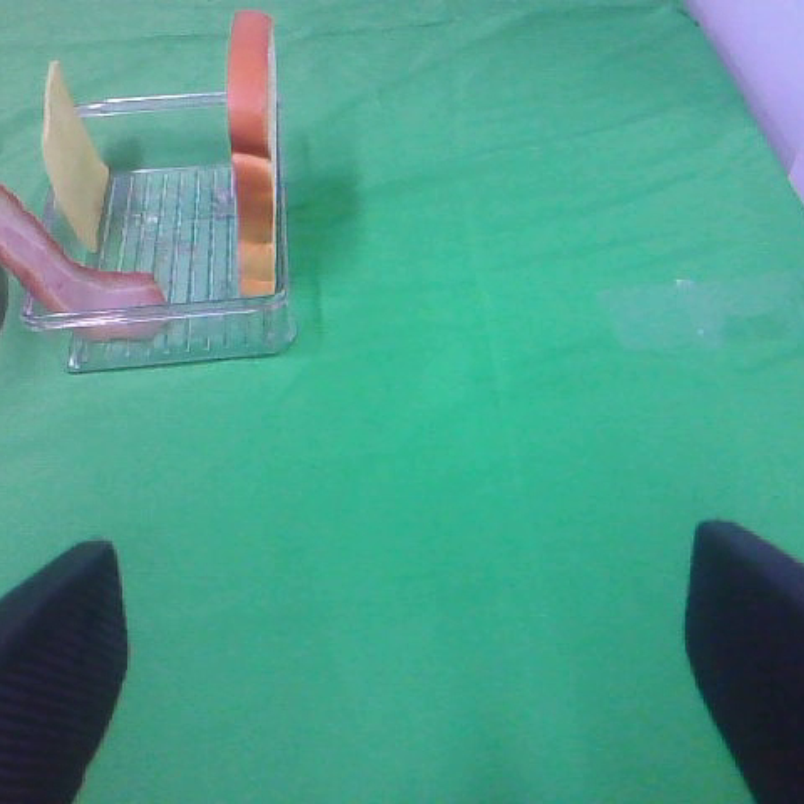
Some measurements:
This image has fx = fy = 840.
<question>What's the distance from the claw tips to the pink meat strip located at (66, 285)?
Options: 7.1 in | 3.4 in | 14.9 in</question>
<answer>14.9 in</answer>
